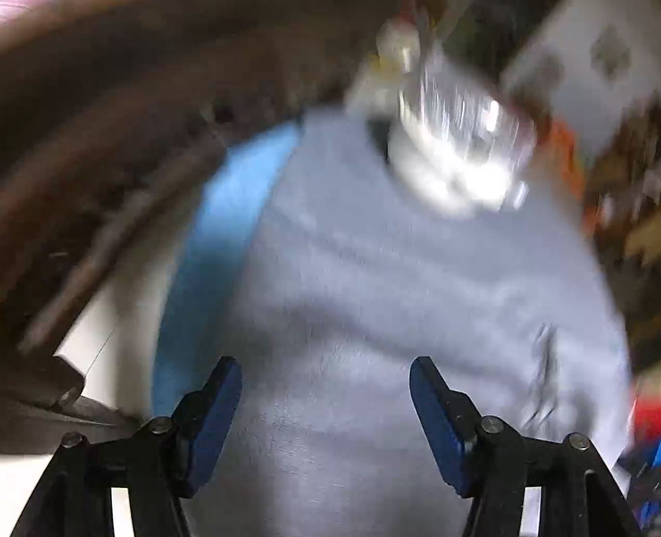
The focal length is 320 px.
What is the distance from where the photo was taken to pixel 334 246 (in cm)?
31.7

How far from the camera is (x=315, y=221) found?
1.061 feet

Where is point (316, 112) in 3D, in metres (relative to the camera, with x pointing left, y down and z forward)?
(0.020, -0.232, 0.435)

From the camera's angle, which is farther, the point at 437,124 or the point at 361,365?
the point at 437,124

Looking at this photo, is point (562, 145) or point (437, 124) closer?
point (437, 124)

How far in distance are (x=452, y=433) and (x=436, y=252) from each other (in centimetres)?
33.1

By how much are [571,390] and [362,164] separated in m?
0.47

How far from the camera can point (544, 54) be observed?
272.8 centimetres

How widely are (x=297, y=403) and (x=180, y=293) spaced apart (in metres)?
0.13

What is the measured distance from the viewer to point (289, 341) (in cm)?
25.0

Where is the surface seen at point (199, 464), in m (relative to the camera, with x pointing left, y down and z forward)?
(0.033, 0.050, 0.065)

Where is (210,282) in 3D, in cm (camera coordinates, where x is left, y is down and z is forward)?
(9.8, 1.1, 24.9)

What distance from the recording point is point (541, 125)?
3276 mm

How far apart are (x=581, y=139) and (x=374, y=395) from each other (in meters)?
4.84

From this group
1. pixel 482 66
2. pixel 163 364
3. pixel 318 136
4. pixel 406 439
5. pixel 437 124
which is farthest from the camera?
pixel 482 66

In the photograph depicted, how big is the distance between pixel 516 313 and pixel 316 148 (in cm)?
35.1

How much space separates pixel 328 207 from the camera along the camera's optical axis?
0.34 m

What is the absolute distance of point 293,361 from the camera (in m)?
0.24

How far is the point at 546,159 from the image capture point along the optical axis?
3247 millimetres

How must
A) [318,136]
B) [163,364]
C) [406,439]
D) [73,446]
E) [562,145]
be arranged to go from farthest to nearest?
[562,145] → [318,136] → [406,439] → [163,364] → [73,446]

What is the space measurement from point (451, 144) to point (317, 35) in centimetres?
19.3

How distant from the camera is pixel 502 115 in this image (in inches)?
12.99

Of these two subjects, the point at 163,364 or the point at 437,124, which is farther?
the point at 437,124
